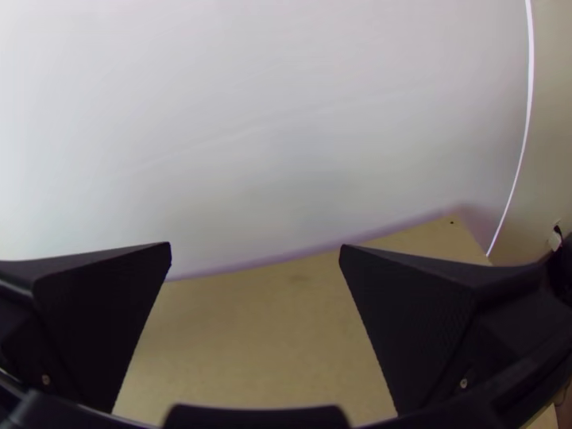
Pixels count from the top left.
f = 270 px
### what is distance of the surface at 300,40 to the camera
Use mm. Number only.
289

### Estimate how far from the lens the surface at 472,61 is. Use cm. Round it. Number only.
32

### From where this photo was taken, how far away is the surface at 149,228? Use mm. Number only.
439

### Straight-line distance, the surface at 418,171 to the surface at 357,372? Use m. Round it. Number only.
0.34

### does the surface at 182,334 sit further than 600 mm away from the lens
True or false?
false

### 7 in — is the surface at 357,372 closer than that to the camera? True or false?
false

